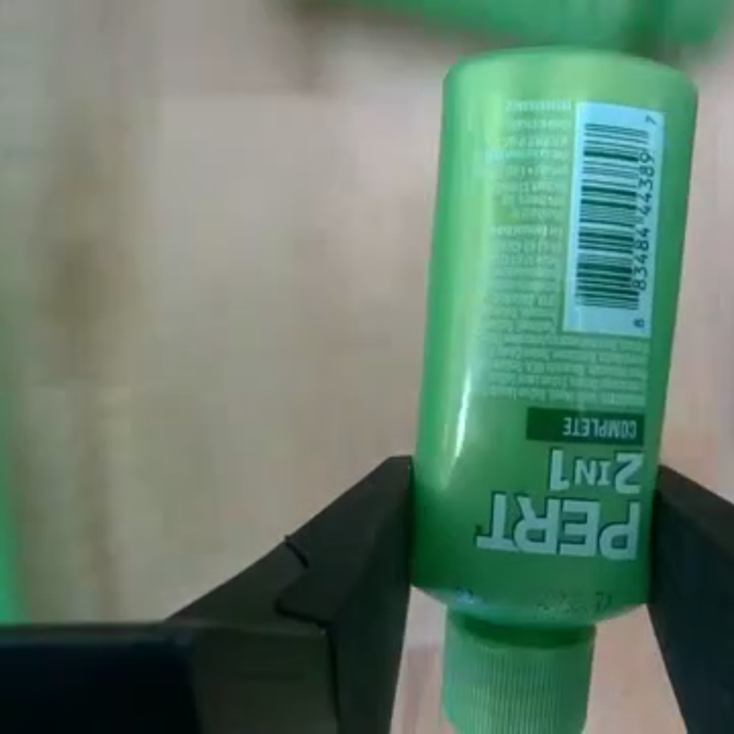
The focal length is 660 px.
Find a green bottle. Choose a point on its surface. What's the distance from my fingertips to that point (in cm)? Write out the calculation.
Where the fingertips would meet: pixel (523, 487), depth: about 11.0 cm
Green bottle: pixel (557, 325), depth: about 8.7 cm
Forward = object depth - fingertip depth = 8.7 - 11.0 = -2.3 cm
Right of the fingertips: about 0.2 cm
Down from the fingertips: about -2.5 cm
Distance = sqrt(forward^2 + right^2 + down^2) = sqrt((-2.3)^2 + 0.2^2 + (-2.5)^2) = 3.4 cm
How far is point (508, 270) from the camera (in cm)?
8.8
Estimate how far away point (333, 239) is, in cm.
15.2
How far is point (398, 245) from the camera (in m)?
0.153
